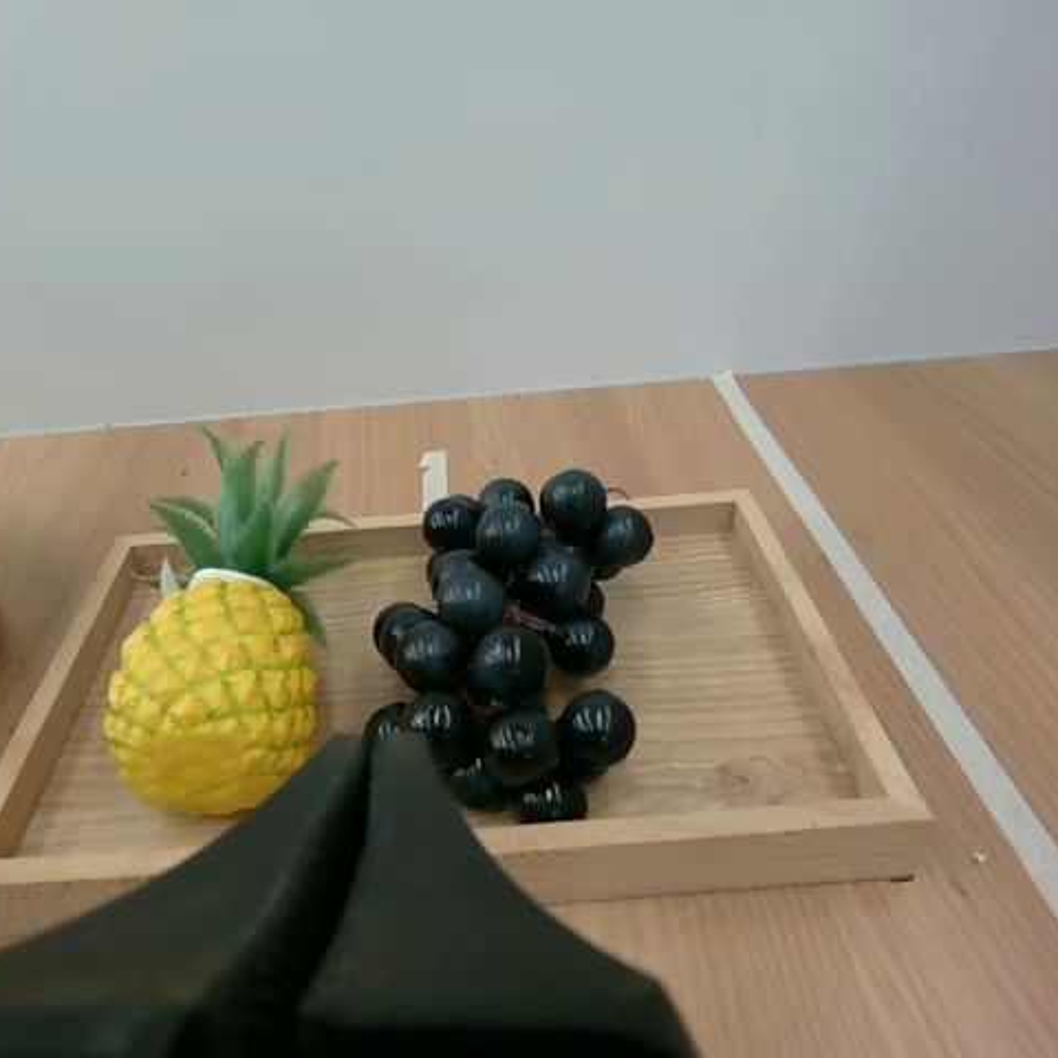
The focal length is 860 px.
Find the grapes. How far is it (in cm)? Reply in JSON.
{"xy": [512, 642], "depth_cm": 23.0}
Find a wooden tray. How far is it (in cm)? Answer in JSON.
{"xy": [821, 849], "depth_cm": 22.1}
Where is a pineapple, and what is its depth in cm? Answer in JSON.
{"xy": [214, 693], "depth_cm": 22.1}
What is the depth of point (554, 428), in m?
0.450
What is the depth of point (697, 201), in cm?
43.0
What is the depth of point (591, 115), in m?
0.404
